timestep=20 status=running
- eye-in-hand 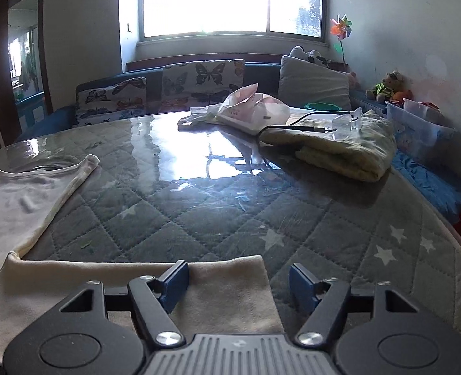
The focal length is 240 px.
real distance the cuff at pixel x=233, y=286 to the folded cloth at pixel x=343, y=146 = 221 millimeters
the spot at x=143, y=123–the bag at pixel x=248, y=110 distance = 243 millimeters
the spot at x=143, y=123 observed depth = 493 millimeters
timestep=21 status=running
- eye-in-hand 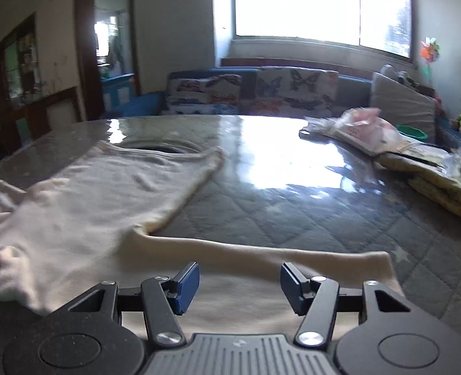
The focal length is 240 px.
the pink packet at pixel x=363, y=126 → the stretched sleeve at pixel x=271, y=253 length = 319 millimeters
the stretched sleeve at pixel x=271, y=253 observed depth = 183 millimeters
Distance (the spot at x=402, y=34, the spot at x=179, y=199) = 3070 millimeters
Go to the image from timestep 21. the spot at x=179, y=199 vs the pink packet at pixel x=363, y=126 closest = the spot at x=179, y=199
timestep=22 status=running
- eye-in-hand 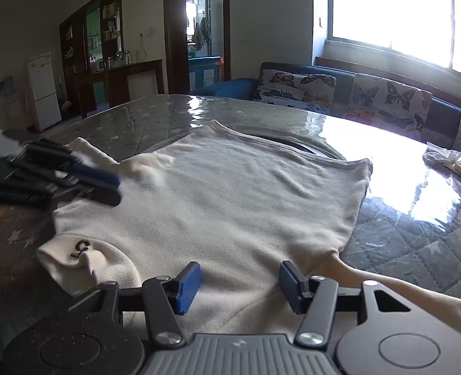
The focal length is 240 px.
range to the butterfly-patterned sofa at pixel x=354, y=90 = 1497 millimeters
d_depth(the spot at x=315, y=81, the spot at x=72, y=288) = 1468 millimeters
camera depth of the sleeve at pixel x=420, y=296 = 130 millimeters
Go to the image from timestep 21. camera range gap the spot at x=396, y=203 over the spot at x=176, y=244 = 63 millimeters
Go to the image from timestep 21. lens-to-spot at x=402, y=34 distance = 1812 millimeters
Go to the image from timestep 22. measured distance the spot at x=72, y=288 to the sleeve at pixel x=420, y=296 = 273 millimeters
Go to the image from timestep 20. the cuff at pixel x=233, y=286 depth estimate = 137 millimeters
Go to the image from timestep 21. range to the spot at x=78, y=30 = 1937 millimeters
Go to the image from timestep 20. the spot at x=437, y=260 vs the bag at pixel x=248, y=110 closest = the spot at x=437, y=260
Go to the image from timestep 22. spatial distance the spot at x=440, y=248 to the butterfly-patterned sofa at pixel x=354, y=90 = 1676 millimeters
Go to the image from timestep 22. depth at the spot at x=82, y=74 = 3764 millimeters
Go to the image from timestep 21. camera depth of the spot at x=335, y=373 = 36 millimeters
